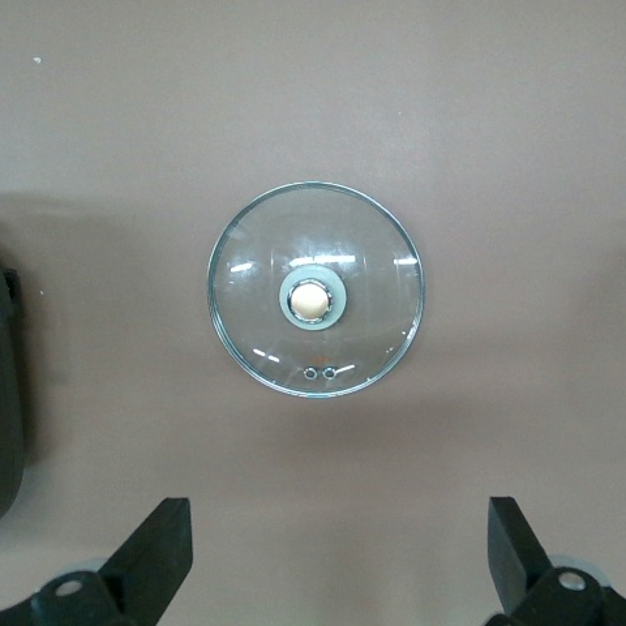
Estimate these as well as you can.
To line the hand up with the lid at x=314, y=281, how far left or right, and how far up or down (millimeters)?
Left by 49 millimeters, up by 69 millimeters.
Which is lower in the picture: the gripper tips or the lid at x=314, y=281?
The gripper tips.
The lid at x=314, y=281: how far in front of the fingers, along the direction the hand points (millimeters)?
354 millimeters.
